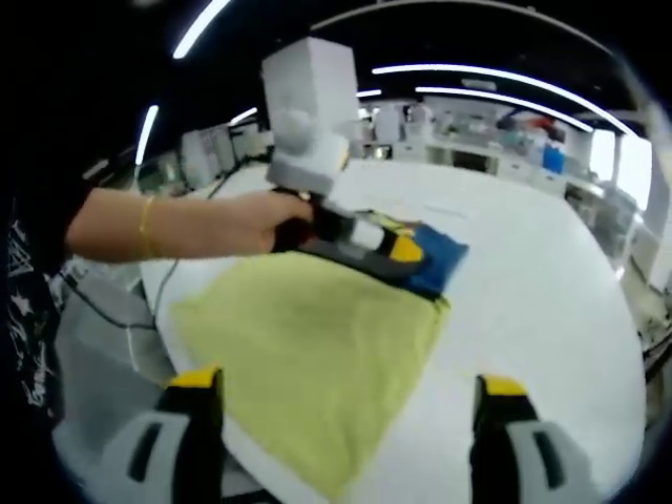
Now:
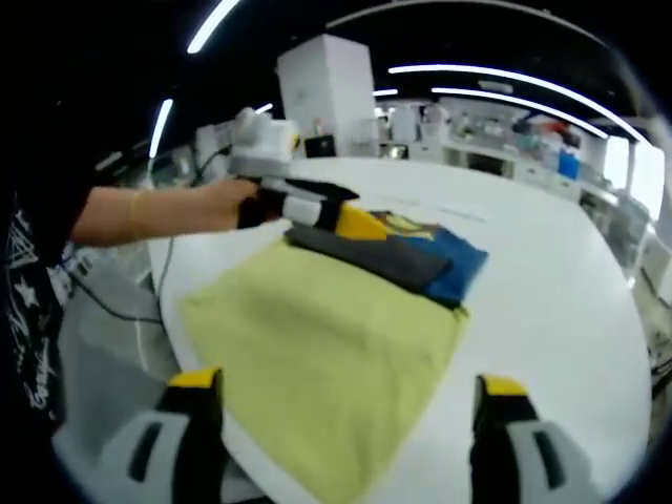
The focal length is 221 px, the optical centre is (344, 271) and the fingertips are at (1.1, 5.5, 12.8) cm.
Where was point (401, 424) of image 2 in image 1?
[386, 414]
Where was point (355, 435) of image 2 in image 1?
[343, 426]
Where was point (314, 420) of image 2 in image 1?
[306, 414]
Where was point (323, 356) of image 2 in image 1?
[314, 352]
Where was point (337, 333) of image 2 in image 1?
[326, 329]
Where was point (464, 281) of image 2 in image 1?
[444, 274]
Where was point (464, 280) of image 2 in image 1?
[444, 273]
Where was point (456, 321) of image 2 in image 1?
[437, 313]
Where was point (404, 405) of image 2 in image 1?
[389, 396]
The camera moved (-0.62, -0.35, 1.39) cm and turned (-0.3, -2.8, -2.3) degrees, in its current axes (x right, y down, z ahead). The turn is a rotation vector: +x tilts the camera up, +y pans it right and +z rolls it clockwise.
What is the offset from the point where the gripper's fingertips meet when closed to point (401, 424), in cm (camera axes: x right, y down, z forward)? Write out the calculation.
Match in image 1: (386, 414)
Lens distortion: too large to triangulate
Depth ≈ 14.6 cm
Right of the camera ≈ 4.7 cm
Down from the camera ≈ 12.6 cm
Offset = (right, down, depth) − fingertips = (4.7, 12.6, 14.6) − (1.1, 5.5, 12.8) = (3.6, 7.1, 1.8) cm
Between the fingers? no
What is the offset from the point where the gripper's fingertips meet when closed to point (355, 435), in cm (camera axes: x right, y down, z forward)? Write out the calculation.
Match in image 1: (343, 426)
Lens distortion: too large to triangulate
Depth ≈ 14.4 cm
Right of the camera ≈ 0.9 cm
Down from the camera ≈ 13.3 cm
Offset = (right, down, depth) − fingertips = (0.9, 13.3, 14.4) − (1.1, 5.5, 12.8) = (-0.2, 7.8, 1.6) cm
Between the fingers? no
